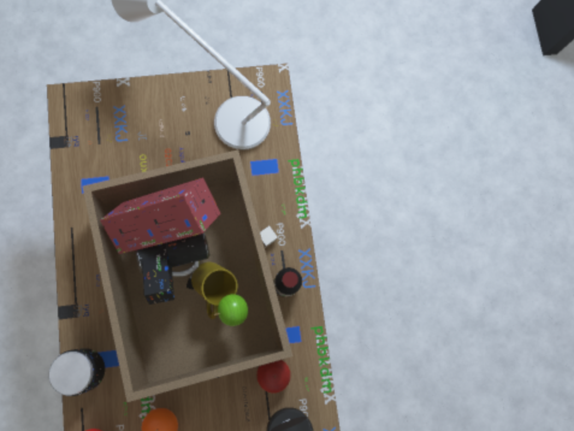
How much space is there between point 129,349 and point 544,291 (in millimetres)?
1455

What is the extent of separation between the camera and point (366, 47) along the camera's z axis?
2018 millimetres

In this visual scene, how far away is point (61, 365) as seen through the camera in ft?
3.336

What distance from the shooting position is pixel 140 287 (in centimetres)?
115.3

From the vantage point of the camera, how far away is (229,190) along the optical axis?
121.2cm

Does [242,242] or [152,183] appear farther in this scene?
[242,242]

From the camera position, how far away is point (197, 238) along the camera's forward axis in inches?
40.87

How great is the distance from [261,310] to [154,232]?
0.312 m

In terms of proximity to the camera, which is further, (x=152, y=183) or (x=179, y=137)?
(x=179, y=137)

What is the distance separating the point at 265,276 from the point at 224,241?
0.207m

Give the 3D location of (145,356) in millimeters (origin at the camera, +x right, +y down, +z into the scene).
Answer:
(-293, 291, 1124)

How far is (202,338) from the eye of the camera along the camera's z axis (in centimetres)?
114.2

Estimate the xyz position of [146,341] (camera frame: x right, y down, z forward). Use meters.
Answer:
(-0.293, 0.261, 1.131)

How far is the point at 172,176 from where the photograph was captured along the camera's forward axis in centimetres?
106.4

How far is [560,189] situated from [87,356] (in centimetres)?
167.2

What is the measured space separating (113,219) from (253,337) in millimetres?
382

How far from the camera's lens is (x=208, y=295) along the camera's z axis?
1.144 metres

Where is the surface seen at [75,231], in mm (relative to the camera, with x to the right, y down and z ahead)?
(-455, 35, 1168)

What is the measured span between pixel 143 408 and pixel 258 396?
233mm

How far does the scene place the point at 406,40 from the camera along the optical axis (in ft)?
6.686
